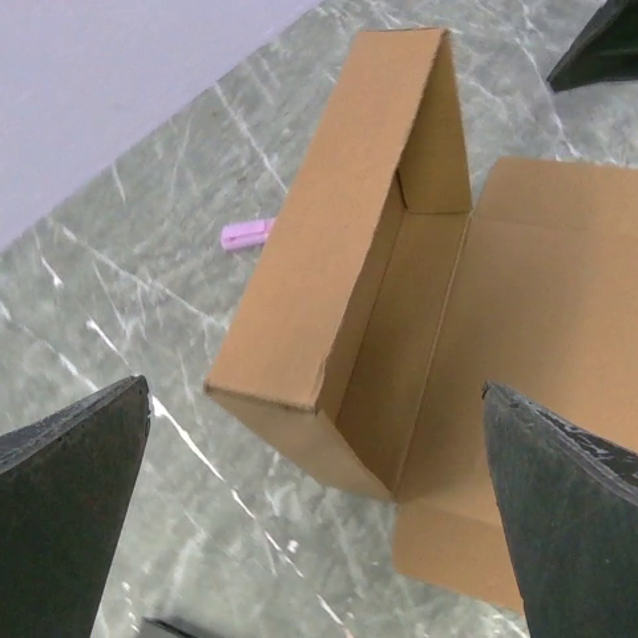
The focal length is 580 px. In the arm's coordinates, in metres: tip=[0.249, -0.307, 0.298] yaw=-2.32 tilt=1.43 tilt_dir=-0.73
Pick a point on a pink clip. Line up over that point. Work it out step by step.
Pink clip: at (246, 233)
Spot straight below the gripper: (398, 559)
Gap right in the image ~ -0.124 m
Gap up in the image ~ 0.280 m
Image right, in the arm's axes = (cos(yaw), sin(yaw)) = (cos(-2.32), sin(-2.32)) = (-0.681, -0.732)
Image up, in the arm's axes = (-sin(yaw), cos(yaw)) = (0.732, -0.681)
Move = gap right * image right + gap up * image up = -0.124 * (-0.681, -0.732) + 0.280 * (0.732, -0.681) = (0.289, -0.100) m
New position = tip + move = (0.249, -0.307) + (0.289, -0.100) = (0.538, -0.407) m
Distance to move = sqrt(0.289**2 + (-0.100)**2) = 0.306 m
Lined up before moving (within 0.02 m)? 0.306 >= 0.02, so no
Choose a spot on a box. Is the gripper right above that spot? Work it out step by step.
Box: at (556, 293)
Spot straight below the gripper: (398, 559)
Gap right in the image ~ 0.137 m
Gap up in the image ~ 0.195 m
Image right, in the arm's axes = (cos(yaw), sin(yaw)) = (cos(-2.32), sin(-2.32)) = (-0.681, -0.732)
Image up, in the arm's axes = (-sin(yaw), cos(yaw)) = (0.732, -0.681)
Move = gap right * image right + gap up * image up = 0.137 * (-0.681, -0.732) + 0.195 * (0.732, -0.681) = (0.049, -0.233) m
New position = tip + move = (0.249, -0.307) + (0.049, -0.233) = (0.298, -0.540) m
Distance to move = sqrt(0.049**2 + (-0.233)**2) = 0.238 m
Lined up (within 0.02 m)? 0.238 >= 0.02, so no
